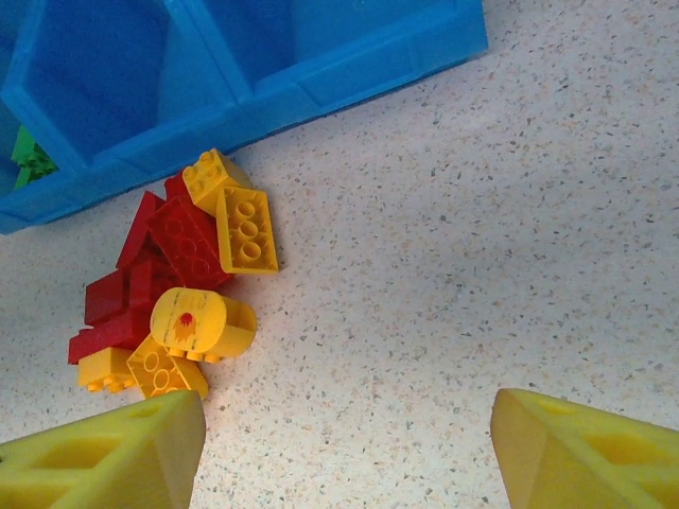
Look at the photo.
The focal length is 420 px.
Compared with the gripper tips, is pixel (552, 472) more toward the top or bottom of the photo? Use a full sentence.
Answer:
Pixel (552, 472) is nearer the bottom of the photo than the gripper tips.
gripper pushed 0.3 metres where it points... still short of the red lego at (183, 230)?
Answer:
no
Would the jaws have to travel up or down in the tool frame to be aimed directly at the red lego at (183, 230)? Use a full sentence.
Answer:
In the gripper frame, pointing straight at the red lego at (183, 230) requires the gripper to move down.
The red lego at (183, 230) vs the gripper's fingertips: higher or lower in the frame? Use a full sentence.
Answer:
In the frame, the red lego at (183, 230) appears higher than the gripper's fingertips.
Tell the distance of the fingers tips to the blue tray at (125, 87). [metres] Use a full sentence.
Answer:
The blue tray is located 0.385 metres from the end effector's fingertips.
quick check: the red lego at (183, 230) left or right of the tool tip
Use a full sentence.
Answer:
The red lego at (183, 230) lies to the gripper's left.
